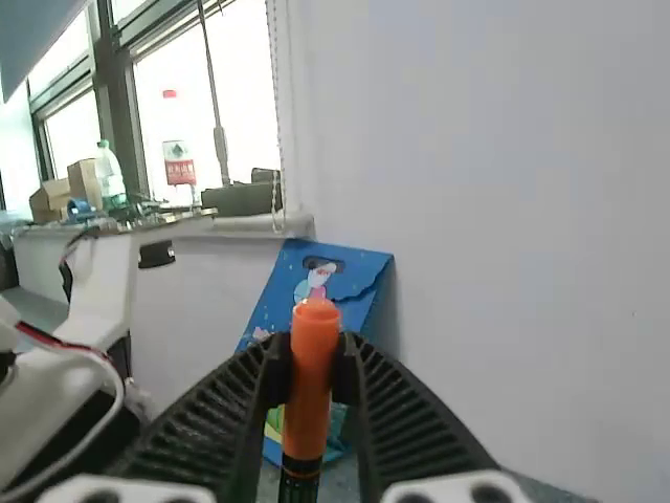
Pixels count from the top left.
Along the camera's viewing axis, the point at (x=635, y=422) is 40 cm out.
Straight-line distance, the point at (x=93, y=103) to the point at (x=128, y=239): 167 cm.
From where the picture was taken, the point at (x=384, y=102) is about 55 cm away.
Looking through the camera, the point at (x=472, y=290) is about 49 cm away.
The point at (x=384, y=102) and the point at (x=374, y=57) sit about 6 cm from each other.
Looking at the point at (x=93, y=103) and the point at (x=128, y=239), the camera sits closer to the point at (x=128, y=239).
